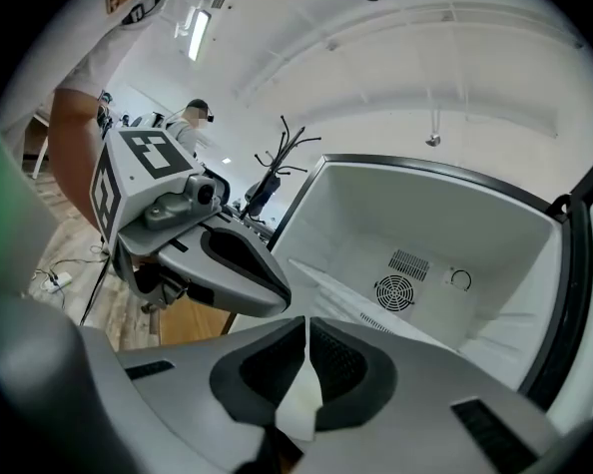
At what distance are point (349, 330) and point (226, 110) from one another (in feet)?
18.65

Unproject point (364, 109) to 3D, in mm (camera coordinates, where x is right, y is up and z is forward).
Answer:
(1356, 2647, 2386)

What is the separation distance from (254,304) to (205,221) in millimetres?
89

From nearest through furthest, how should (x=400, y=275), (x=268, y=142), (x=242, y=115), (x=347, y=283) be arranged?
(x=400, y=275), (x=347, y=283), (x=242, y=115), (x=268, y=142)

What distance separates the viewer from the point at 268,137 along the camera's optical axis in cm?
431.8

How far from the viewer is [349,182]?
282 mm

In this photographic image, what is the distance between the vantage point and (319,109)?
9.661 feet

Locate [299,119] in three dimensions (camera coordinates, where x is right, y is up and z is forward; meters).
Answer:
(0.055, 3.208, 3.519)

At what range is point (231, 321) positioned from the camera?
0.904ft

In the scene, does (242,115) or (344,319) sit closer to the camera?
(344,319)

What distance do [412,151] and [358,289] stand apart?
3.74 m

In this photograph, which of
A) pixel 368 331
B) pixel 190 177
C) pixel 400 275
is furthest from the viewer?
pixel 400 275

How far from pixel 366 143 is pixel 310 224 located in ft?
12.41

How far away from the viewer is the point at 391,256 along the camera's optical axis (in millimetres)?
325

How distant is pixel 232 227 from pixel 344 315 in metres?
0.34

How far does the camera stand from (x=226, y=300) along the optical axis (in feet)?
0.31

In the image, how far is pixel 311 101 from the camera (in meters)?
2.84

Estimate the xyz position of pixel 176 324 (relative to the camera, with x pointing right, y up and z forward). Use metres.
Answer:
(-0.287, -0.203, 0.273)

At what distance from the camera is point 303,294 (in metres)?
0.36

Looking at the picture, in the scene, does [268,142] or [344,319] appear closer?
[344,319]

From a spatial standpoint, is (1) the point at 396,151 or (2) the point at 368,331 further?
(1) the point at 396,151

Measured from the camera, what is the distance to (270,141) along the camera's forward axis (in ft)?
14.53

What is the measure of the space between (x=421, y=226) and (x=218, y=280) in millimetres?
333
